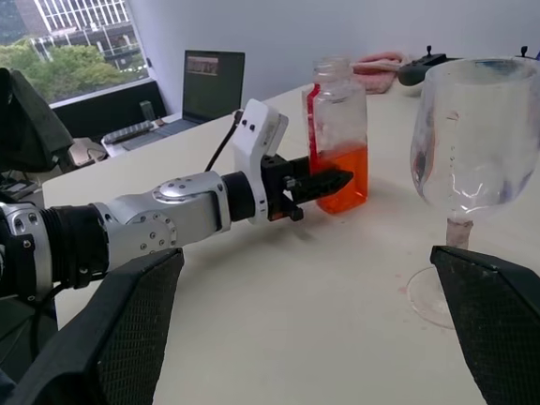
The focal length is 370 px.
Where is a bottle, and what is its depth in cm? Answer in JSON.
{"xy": [335, 107], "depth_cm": 34.7}
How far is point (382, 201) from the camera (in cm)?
41.4
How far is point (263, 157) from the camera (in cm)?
36.3
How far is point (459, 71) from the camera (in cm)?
21.3
